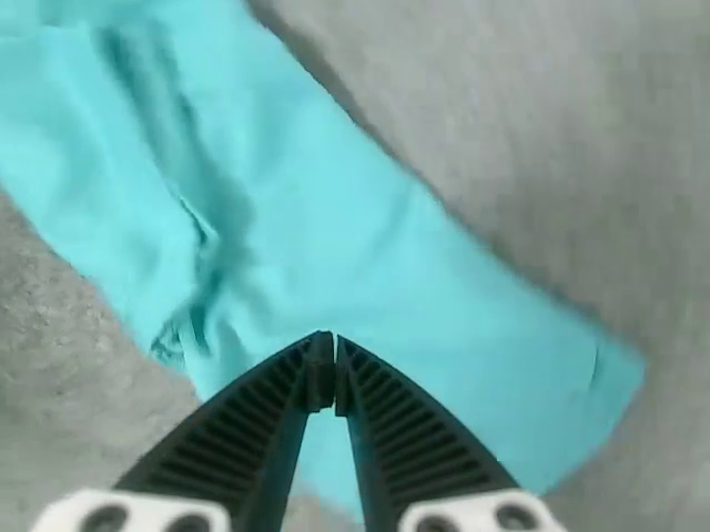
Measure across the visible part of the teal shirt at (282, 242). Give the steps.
Actual size ≈ 13.6 cm
Edge pixels: (171, 366), (373, 141)
Apparent size = √((373 − 171)² + (366 − 141)²) = 302 px
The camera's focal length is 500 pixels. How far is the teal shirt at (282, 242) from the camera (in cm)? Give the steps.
Distance = focal length × actual size / apparent size = 500 × 13.6 / 302 = 22.5 cm
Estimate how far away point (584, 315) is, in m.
0.236
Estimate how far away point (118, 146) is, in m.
0.208
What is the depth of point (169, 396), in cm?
23.3
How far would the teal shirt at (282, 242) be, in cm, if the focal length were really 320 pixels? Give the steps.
Distance = focal length × actual size / apparent size = 320 × 13.6 / 302 = 14.4 cm
